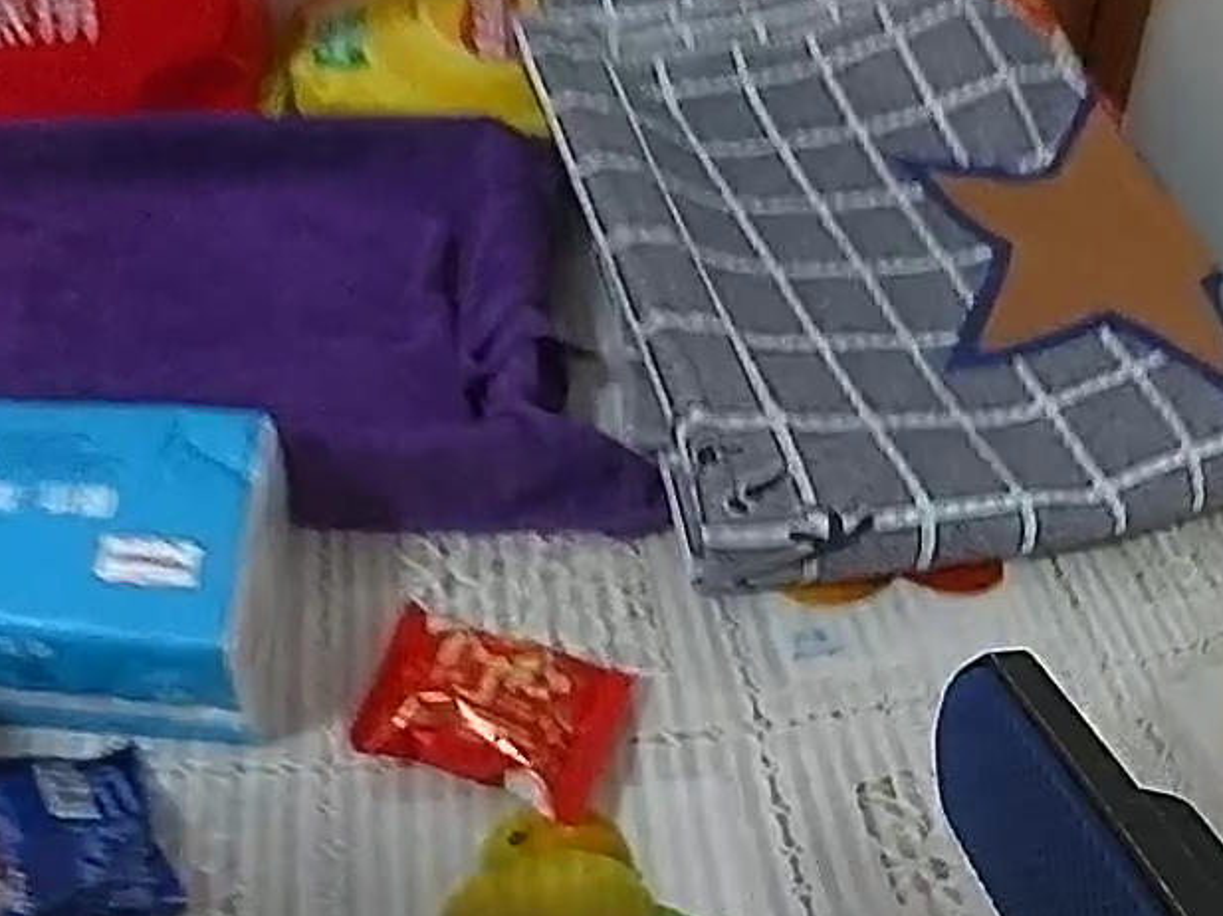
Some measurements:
If a crop mistakenly cut the dark blue packet at (78,831) out of the photo, which half was kept, left or right?
A. right
B. left
Answer:
A
Trimming the picture strip by strip from its bottom, does the star survive longer than the dark blue packet at (78,831)?
A. no
B. yes
Answer:
B
If the camera pans steadily, which direction, right or left, keeps the blue tissue box at (68,564) in view the longest?
A. left
B. right
Answer:
A
For the red packet at (494,702) to have a smaller x coordinate than the dark blue packet at (78,831), which way must the x-axis increase across the image: left or right?
A. left
B. right
Answer:
A
Would a block dropped immediately to the image-right of the red packet at (494,702) crowd the space between the red packet at (494,702) and the star?
A. no
B. yes
Answer:
B
From the camera's view, is the claim 'the star is not right of the yellow packet at (405,48)' mistaken?
A. yes
B. no
Answer:
A
